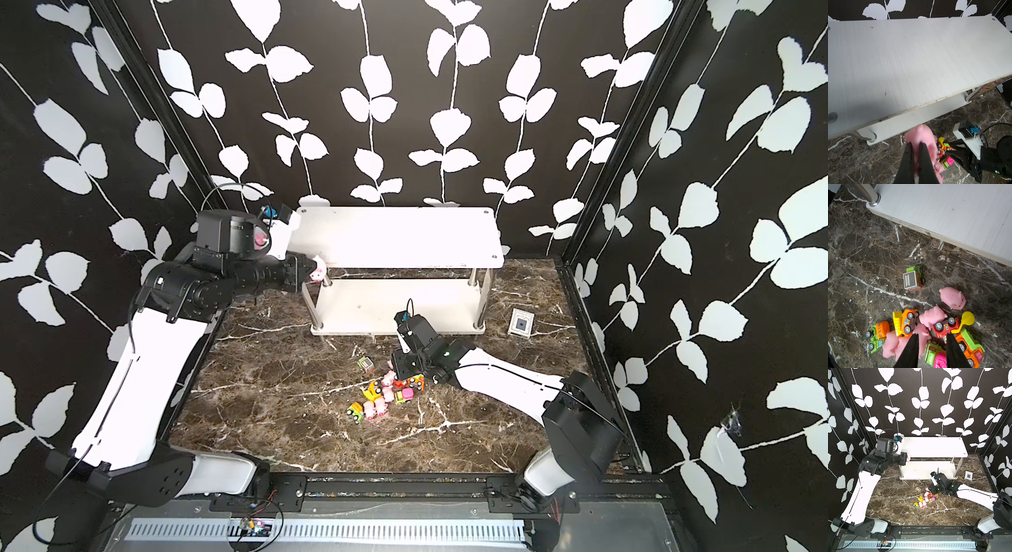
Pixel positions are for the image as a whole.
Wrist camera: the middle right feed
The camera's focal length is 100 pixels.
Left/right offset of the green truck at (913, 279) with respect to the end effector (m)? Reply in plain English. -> Measured sideways from the fingers, the position of the green truck at (913, 279) is 0.034 m to the left.
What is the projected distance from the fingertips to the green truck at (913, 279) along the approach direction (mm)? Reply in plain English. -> The forward distance from the fingertips along the gripper's pointing direction to the green truck at (913, 279) is 109 mm.
